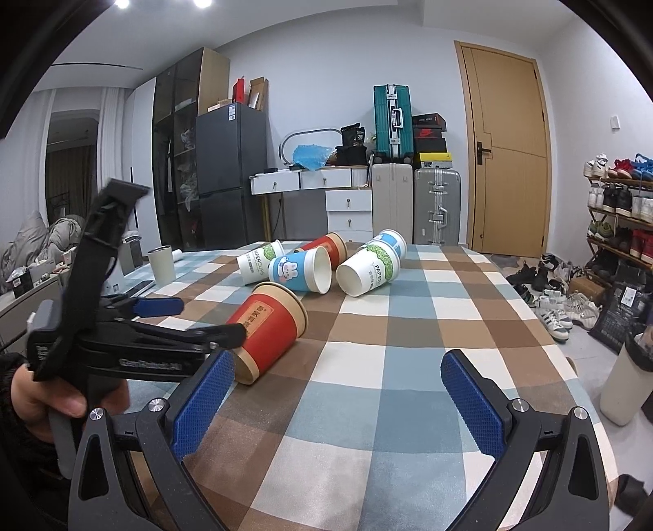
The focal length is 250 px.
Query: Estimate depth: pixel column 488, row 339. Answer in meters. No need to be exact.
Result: Approximately 0.25 meters.
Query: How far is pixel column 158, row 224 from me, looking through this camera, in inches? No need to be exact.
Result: Approximately 84 inches.
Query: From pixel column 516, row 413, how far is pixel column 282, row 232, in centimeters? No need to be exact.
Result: Approximately 241 centimeters.
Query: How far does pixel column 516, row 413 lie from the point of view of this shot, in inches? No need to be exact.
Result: Approximately 2 inches.
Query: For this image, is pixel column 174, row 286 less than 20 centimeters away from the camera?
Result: No.
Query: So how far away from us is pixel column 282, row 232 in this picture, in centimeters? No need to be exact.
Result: Approximately 233 centimeters.
